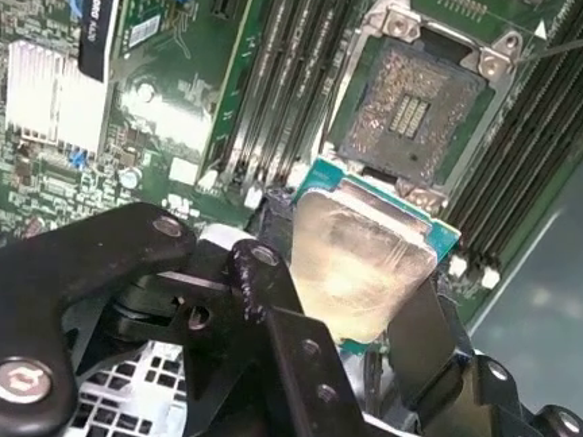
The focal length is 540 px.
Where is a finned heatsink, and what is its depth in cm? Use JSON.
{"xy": [56, 105], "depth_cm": 25.0}
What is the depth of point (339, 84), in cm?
24.8
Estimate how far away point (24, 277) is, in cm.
7.4
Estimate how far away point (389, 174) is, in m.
0.27
